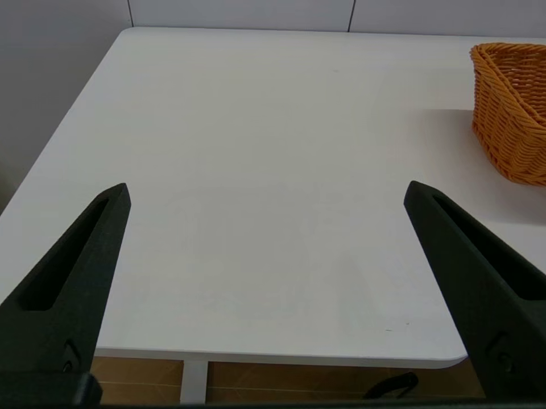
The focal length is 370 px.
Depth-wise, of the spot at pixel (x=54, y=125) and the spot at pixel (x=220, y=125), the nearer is the spot at pixel (x=220, y=125).
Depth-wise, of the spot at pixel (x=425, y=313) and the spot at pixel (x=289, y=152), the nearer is the spot at pixel (x=425, y=313).
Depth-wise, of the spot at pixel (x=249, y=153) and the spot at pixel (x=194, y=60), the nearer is the spot at pixel (x=249, y=153).
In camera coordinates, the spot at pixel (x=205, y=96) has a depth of 51.2 cm.
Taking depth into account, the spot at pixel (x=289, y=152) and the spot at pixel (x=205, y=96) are 16.3 cm apart.
